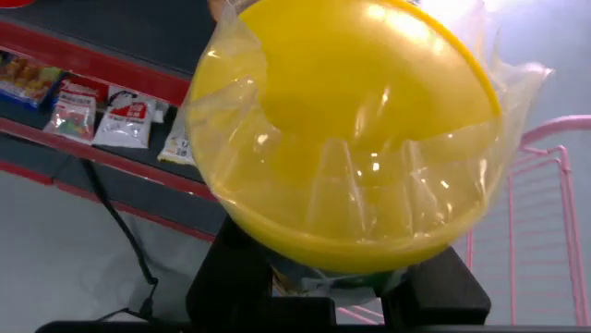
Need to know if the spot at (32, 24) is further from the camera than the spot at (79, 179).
no
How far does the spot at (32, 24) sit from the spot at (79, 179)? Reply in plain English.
About 919 millimeters, straight-line.
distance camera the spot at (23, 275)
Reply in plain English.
1082 millimeters, roughly.
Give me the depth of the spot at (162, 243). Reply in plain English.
1167 millimeters, roughly.
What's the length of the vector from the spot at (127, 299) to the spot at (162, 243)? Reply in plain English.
213 millimeters or so.
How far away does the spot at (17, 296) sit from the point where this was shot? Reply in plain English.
Close to 1058 millimeters.
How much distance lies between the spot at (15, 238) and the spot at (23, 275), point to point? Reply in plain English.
145 millimeters or so.
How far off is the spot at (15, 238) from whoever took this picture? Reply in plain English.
It's about 1123 millimeters away.
